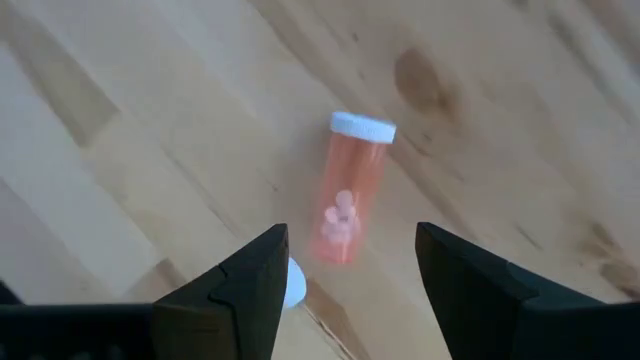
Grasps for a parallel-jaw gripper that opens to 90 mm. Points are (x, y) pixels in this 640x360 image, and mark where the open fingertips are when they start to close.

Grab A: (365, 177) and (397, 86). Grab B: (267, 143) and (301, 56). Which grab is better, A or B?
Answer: A

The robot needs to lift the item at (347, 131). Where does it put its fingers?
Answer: [[354, 161], [371, 92]]

